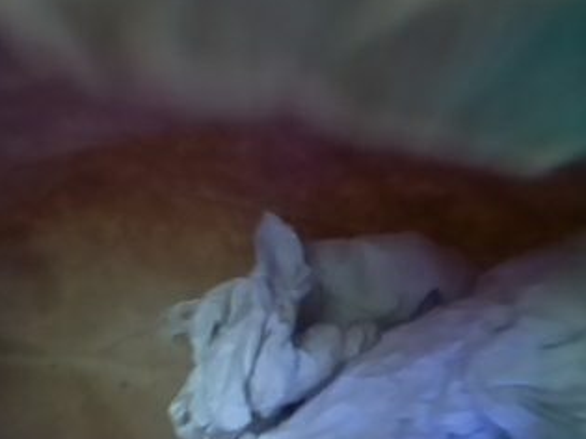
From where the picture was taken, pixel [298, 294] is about 75 mm away.
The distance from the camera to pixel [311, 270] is 77 mm.
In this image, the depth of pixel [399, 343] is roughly 70 mm.
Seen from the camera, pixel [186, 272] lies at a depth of 101 mm.
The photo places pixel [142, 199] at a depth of 99 mm.
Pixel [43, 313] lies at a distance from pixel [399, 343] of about 65 mm.
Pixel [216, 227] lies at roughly 99 mm from the camera.
